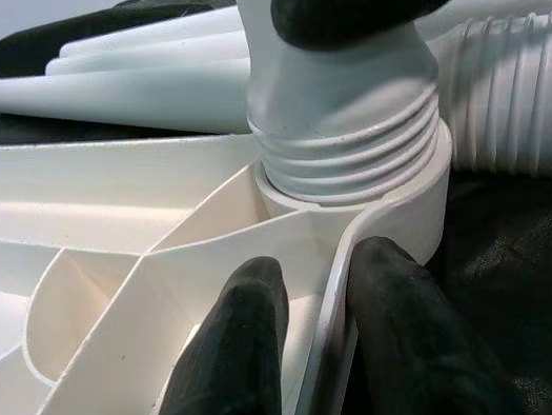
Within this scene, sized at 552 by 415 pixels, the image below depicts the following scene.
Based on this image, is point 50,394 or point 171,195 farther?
point 171,195

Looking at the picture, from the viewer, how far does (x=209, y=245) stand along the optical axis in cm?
12.1

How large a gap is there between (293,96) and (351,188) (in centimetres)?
2.8

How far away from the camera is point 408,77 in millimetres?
94

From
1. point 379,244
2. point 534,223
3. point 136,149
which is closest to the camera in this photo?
point 379,244

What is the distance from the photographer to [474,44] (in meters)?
0.119

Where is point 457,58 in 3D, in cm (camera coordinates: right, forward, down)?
(5.1, 12.2, -4.2)

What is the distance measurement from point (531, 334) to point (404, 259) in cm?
4.8

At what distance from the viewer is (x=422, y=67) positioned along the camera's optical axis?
0.097 m

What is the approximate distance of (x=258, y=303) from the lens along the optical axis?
0.246 ft

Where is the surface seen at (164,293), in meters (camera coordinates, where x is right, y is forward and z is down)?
(-0.034, 0.131, 0.026)

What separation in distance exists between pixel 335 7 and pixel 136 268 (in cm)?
8.5

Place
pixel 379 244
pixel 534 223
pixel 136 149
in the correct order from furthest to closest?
1. pixel 136 149
2. pixel 534 223
3. pixel 379 244

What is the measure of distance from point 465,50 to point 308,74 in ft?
0.179

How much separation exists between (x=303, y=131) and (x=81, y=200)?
157 millimetres

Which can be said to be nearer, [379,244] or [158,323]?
[379,244]

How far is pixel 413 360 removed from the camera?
0.061 meters

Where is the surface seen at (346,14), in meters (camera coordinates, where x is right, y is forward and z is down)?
(0.014, 0.083, -0.037)

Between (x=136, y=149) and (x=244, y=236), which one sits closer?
(x=244, y=236)

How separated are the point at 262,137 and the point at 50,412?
0.080m

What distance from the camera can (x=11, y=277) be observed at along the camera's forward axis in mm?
179

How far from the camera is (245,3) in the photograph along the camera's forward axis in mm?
87

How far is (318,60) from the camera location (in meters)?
0.093
